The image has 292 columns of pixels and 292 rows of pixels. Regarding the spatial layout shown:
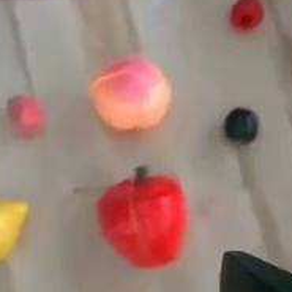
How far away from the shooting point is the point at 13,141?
1.239 ft

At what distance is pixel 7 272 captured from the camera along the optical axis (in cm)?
35.3

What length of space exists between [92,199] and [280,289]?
0.290m

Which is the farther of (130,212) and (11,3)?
(11,3)

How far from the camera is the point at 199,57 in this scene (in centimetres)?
40.1

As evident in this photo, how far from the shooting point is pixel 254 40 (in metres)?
0.407

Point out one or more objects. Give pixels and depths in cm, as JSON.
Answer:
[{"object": "red pepper", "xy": [142, 216], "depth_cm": 32.3}, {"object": "dark berry", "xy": [239, 123], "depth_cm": 37.1}]

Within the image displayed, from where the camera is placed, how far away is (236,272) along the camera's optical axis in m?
0.102

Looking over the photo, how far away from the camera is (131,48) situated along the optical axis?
401 mm

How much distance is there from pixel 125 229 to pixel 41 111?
0.374 ft

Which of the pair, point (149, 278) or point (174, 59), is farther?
point (174, 59)

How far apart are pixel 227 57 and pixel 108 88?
104 mm

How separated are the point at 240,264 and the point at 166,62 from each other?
0.311 metres

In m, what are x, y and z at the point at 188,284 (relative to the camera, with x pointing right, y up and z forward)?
(0.029, -0.097, 0.359)

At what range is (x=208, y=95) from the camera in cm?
39.4

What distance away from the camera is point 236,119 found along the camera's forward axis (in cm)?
37.1

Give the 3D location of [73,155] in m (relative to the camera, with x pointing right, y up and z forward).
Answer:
(-0.055, -0.007, 0.377)

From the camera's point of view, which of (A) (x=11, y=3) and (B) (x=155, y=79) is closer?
(B) (x=155, y=79)
